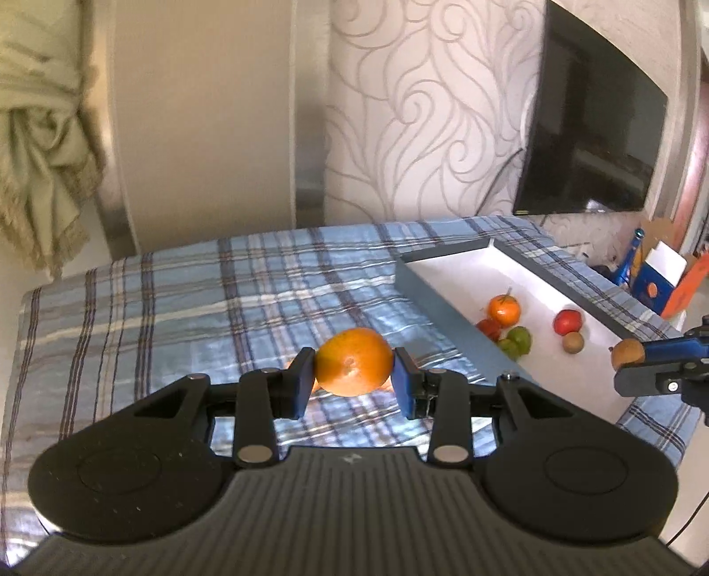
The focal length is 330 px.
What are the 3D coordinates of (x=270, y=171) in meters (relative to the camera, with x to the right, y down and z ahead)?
(-0.134, -0.173, 0.502)

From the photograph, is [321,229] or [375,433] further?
[321,229]

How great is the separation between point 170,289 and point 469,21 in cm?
71.7

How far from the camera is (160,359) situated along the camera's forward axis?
0.914 ft

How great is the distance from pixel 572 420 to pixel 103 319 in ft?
1.410

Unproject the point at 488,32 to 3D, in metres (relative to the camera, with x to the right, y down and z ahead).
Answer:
(0.285, -0.524, 0.517)

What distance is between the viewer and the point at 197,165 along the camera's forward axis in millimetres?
453

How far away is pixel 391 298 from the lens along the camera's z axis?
38.7 cm

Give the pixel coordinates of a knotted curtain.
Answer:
(40, 134)

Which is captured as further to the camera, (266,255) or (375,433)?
(266,255)

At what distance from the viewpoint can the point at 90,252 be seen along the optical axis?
42.4cm

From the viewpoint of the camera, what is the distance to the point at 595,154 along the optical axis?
2.306 ft

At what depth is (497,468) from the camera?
52 millimetres

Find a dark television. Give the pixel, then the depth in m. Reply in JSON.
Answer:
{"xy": [594, 134], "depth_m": 0.658}

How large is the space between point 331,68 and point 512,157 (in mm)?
484

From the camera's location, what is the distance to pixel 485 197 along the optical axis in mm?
754

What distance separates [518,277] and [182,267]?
0.442 metres

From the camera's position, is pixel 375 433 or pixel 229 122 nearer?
pixel 375 433

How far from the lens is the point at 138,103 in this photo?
1.187 ft
